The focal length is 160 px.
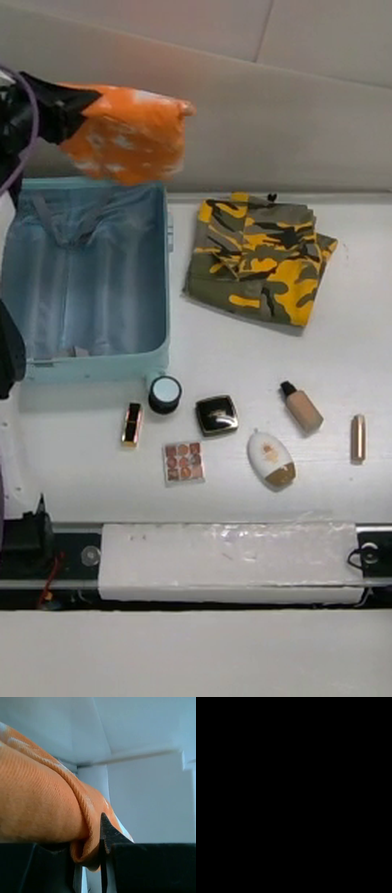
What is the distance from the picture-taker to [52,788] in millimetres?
76

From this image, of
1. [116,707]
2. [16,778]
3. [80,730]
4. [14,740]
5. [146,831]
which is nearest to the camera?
[16,778]

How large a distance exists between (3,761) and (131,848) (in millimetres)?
64

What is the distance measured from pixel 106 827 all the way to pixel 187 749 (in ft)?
2.996

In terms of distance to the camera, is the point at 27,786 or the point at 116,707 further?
the point at 116,707

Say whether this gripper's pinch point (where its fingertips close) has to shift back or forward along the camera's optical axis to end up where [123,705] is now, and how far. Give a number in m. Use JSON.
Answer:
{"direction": "forward", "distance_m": 0.225}

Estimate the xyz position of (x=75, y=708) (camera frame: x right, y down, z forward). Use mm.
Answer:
(-51, -190, 352)

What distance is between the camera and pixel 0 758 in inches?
2.69

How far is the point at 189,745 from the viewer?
0.777 m

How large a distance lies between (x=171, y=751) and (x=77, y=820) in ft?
2.607

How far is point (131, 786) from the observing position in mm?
829

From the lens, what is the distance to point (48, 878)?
0.049m

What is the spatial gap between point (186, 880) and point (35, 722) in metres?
0.426

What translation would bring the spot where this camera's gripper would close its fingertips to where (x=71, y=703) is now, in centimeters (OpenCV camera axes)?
(-5.0, -20.8, 18.3)

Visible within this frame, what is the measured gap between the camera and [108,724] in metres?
0.459

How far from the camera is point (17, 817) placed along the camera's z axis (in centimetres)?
6.5

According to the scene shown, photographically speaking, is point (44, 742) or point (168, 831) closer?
point (44, 742)

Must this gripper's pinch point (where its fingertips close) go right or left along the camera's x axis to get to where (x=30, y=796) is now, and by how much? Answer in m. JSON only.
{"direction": "left", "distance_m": 0.024}

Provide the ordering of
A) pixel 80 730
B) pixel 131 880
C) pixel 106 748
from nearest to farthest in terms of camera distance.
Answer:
pixel 131 880
pixel 80 730
pixel 106 748

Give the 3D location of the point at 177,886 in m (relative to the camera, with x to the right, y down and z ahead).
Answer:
(0.015, 0.017, 0.029)

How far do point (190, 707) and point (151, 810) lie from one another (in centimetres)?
49.1

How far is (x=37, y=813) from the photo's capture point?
0.069 meters

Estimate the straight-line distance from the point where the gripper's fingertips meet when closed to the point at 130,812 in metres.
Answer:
0.717

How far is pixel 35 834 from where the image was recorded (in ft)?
0.232

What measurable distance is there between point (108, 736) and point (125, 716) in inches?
4.86

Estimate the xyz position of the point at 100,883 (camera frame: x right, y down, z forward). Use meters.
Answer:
(0.013, 0.514, 0.911)
